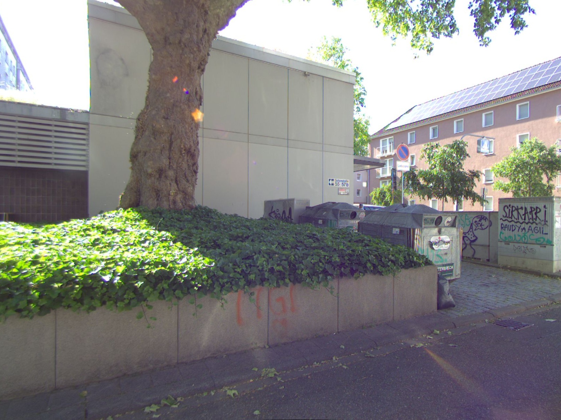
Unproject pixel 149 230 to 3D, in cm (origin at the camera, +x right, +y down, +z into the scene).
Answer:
(-181, 27, 490)

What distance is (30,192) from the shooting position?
10.7 m

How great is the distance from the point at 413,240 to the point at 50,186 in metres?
10.6

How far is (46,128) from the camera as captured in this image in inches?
399

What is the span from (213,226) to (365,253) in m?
2.65

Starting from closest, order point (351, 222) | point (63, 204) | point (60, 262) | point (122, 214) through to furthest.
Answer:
point (60, 262) < point (122, 214) < point (351, 222) < point (63, 204)

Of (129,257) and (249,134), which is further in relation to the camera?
(249,134)

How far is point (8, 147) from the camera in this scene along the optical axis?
10875mm

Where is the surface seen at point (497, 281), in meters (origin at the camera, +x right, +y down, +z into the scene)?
(4.80, 1.52, 7.35)

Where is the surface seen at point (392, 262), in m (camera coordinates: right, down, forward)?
(1.63, 0.74, 4.91)

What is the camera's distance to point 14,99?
32.2 ft

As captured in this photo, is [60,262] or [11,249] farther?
[11,249]

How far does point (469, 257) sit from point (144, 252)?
9.56m

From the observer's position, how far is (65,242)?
3819mm

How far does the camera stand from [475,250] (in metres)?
10.2

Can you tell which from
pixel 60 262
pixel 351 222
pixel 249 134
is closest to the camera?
pixel 60 262

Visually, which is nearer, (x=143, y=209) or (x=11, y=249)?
(x=11, y=249)

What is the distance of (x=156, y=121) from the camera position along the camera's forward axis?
676cm

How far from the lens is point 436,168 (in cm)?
1666

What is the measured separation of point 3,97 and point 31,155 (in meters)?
1.53

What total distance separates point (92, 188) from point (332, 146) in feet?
29.7

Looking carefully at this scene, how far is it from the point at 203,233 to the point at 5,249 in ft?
7.03

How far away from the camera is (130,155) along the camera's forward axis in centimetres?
707
